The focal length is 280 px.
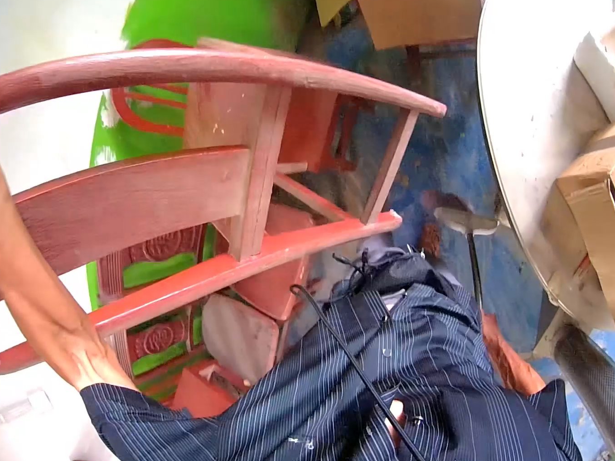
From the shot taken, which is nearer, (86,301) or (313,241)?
(313,241)

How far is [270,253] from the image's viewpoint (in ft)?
1.441

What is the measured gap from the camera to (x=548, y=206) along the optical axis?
424 mm

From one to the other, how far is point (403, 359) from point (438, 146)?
43.10 inches

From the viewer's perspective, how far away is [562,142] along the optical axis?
0.422 meters

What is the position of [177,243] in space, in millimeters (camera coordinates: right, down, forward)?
(-493, 52, 975)

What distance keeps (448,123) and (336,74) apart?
1014 mm

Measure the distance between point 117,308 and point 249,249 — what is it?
215mm

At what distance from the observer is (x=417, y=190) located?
3.907 ft

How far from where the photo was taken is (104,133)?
60.7 cm

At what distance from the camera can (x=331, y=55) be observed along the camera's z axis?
1153 mm

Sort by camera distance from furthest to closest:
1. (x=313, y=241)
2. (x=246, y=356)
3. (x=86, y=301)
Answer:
1. (x=246, y=356)
2. (x=86, y=301)
3. (x=313, y=241)

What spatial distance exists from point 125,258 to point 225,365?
0.761 meters

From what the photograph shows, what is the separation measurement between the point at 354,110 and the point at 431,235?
0.644 m

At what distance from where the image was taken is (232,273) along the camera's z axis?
0.391m

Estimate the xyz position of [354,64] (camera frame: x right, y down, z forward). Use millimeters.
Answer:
(227, -814, 1176)

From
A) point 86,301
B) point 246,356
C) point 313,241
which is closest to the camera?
point 313,241

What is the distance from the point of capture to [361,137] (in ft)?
4.059

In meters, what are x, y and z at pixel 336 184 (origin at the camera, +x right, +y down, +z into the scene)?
(0.134, -0.217, 1.290)

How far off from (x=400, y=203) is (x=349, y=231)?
776mm

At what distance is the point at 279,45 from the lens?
3.843ft
